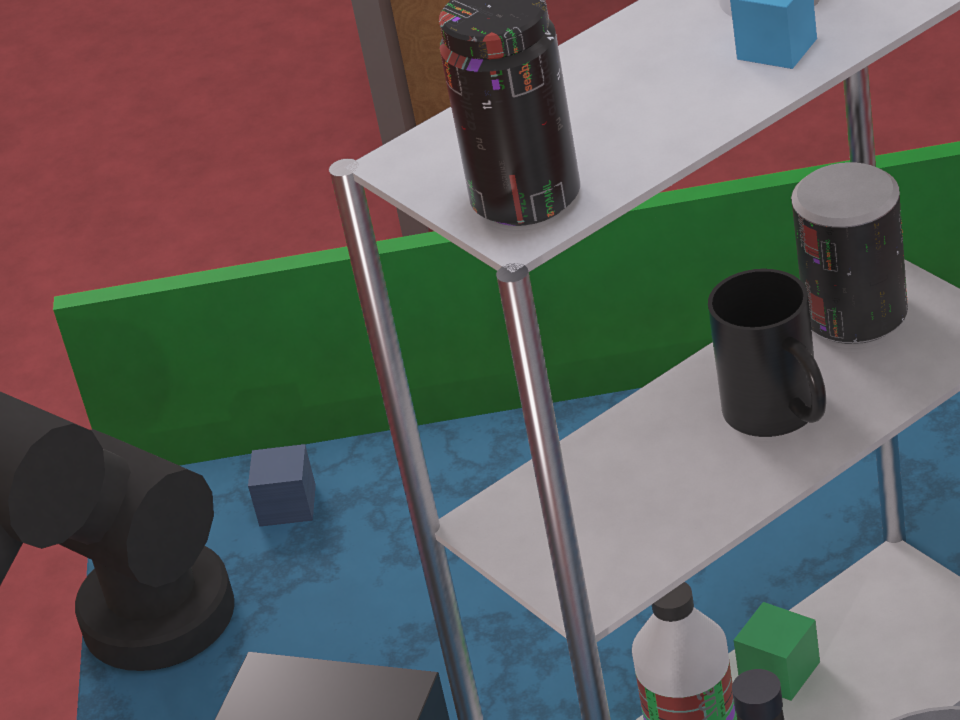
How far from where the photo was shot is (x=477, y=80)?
147.4cm

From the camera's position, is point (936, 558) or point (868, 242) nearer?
point (868, 242)

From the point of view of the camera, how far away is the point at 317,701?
1986 millimetres

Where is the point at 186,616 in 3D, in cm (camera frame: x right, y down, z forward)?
(-23.9, 20.9, 216.7)

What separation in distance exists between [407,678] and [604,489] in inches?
10.97

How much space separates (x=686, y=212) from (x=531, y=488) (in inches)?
24.21

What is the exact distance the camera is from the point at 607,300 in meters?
2.42

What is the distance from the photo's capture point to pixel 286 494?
2271mm

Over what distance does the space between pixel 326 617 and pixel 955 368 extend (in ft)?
2.00

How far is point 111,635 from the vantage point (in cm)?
216.3

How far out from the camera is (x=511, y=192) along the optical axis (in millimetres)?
1519

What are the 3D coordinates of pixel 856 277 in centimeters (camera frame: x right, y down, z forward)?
(26.0, -5.7, 183.7)

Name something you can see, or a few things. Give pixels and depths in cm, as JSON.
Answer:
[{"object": "block", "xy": [282, 485], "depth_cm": 226.4}, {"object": "bottle", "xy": [682, 663], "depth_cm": 189.4}]

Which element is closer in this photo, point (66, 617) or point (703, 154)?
point (703, 154)

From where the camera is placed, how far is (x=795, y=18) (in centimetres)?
161.1

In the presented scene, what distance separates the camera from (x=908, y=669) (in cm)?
203.4

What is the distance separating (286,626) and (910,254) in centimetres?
67.2

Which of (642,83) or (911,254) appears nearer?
(642,83)
